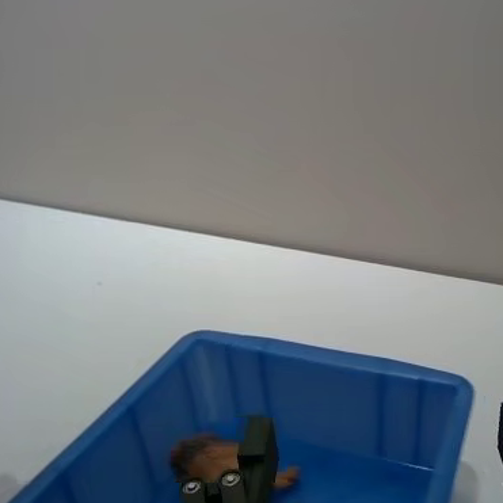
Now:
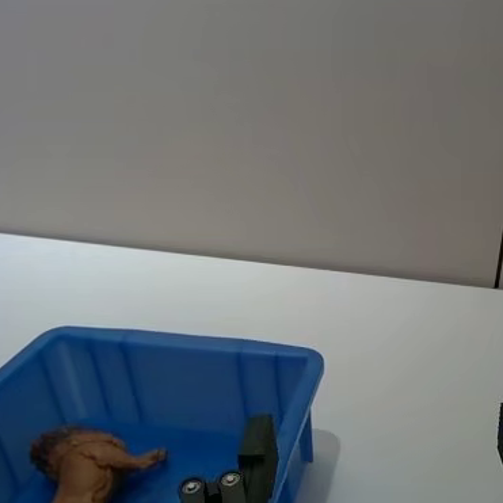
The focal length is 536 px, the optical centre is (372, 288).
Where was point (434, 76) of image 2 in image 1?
out of view
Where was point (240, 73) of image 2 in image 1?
[377, 69]
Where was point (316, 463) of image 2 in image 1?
[454, 497]
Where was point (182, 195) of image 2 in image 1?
[306, 193]
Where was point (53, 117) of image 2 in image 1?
[188, 112]
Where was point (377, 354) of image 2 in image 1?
out of view
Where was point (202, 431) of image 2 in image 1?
[333, 449]
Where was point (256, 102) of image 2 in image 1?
[391, 99]
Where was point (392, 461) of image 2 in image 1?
out of view
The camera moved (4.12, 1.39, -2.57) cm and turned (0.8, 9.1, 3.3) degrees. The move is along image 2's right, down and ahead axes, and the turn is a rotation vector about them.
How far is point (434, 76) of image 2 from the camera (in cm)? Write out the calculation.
In image 1: out of view, so can't triangulate
Estimated depth ≈ 47.2 cm
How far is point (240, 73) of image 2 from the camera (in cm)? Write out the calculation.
In image 1: (377, 69)
Lens distortion: small
Without the rotation = (377, 69) rotated by (-0.8, -9.1, -3.3) degrees = (279, 77)
Disparity in x = 279 - 240 = 39 px
Pixels from centre = 279 - 372 = -93 px
Depth = (focal length * move right - pixels from centre * move ahead) / disparity = (536 * 4.12 - (-93) * (-2.57)) / 39 = (2208.32 - 239.01) / 39 = 1969.31 / 39 = 50.5 cm
